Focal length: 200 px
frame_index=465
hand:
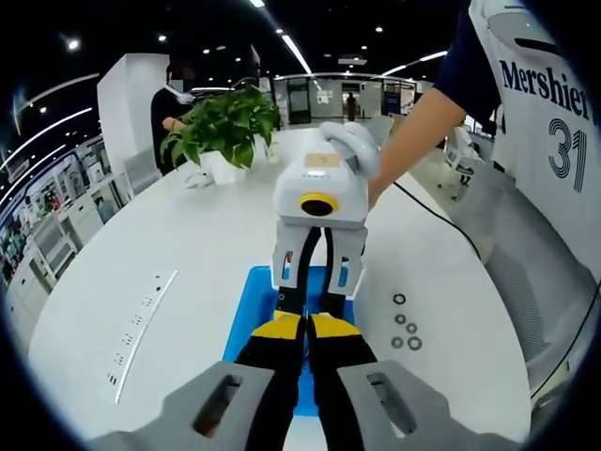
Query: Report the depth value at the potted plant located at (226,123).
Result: Roughly 46.2 centimetres.
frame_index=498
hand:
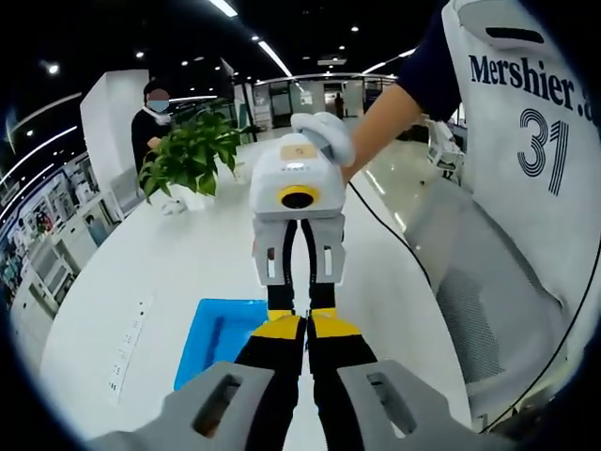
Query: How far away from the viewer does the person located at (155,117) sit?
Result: Roughly 96.6 centimetres.
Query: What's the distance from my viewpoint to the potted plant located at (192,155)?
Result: Roughly 48.0 centimetres.
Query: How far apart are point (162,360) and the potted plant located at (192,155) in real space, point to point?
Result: Roughly 51.4 centimetres.
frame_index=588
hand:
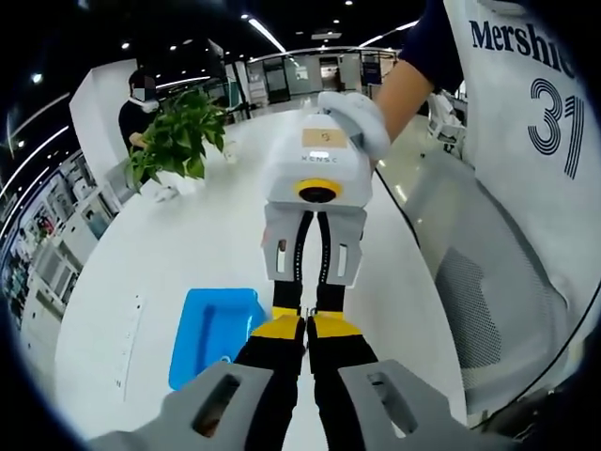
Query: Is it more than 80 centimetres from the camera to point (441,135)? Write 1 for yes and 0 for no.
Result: 1
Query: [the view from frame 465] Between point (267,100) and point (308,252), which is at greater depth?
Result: Point (267,100).
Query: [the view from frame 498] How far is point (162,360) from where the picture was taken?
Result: Roughly 21.9 centimetres.
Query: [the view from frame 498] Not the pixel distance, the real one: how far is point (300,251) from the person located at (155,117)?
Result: Roughly 146.1 centimetres.
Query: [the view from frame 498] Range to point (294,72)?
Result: Roughly 488.1 centimetres.
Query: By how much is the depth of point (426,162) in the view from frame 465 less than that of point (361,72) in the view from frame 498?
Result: 145.0 centimetres.
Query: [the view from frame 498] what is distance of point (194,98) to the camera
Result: Roughly 406.5 centimetres.
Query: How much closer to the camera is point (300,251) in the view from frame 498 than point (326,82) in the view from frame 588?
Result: 455.9 centimetres.
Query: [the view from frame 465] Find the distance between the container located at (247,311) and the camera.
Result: Roughly 20.5 centimetres.
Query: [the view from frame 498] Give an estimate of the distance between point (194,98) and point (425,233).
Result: Roughly 615.3 centimetres.
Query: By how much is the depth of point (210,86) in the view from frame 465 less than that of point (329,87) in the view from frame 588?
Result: 112.9 centimetres.
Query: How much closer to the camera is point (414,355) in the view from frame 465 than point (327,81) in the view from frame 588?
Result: 479.7 centimetres.
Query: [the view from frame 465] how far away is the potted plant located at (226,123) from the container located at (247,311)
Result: Roughly 48.1 centimetres.
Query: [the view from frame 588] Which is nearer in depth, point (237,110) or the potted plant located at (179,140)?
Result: The potted plant located at (179,140).
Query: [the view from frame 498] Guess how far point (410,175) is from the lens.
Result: Roughly 268.3 centimetres.
